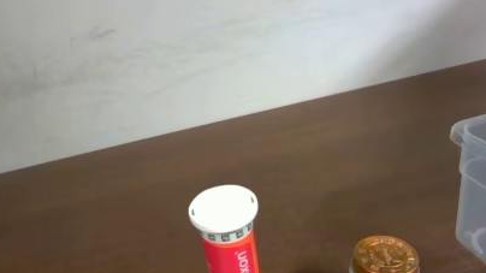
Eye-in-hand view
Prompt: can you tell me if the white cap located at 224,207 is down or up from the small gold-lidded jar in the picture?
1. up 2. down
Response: 1

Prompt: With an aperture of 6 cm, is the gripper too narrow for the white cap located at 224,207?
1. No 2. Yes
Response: 1

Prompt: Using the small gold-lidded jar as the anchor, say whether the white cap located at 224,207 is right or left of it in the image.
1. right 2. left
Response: 2

